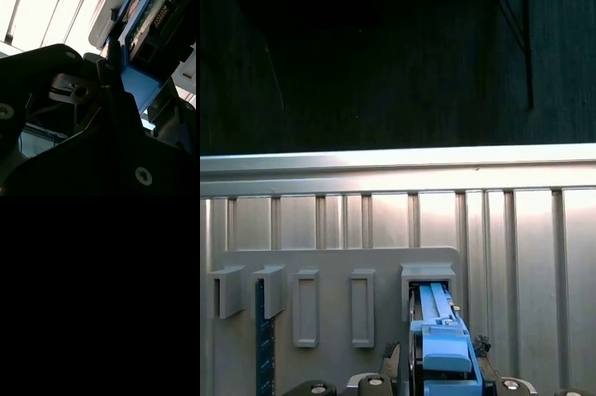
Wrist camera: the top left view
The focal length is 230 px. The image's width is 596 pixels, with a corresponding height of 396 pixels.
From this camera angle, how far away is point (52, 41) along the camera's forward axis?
0.893 ft

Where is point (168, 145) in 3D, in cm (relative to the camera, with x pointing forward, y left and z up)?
(8.3, -2.6, -1.8)

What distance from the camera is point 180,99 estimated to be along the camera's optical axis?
0.383 feet

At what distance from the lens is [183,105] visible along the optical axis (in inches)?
4.44

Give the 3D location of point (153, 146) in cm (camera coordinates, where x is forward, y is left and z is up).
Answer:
(7.8, -1.9, -1.6)

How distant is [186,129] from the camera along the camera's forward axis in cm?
9.3

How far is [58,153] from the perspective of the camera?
0.069 meters

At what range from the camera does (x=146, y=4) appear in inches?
4.92

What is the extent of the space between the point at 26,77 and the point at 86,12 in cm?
18.5

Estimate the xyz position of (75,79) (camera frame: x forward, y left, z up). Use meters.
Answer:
(0.102, 0.010, 0.008)

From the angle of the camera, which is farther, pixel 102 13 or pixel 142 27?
pixel 102 13

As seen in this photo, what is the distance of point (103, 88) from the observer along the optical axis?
0.096 meters

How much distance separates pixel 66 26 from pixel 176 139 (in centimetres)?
20.2

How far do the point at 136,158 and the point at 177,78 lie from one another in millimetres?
229

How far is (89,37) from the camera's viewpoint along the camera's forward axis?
0.849 feet

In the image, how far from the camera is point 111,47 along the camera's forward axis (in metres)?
0.132

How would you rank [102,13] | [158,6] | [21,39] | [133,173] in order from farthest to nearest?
[21,39] → [102,13] → [158,6] → [133,173]

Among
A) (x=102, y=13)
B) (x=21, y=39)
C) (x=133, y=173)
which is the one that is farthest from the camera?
(x=21, y=39)

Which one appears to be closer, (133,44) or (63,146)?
(63,146)

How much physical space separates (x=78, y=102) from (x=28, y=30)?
19.1 cm

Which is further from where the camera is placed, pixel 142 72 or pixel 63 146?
pixel 142 72

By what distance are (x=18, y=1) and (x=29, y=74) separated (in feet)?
0.645

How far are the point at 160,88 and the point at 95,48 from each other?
169 mm
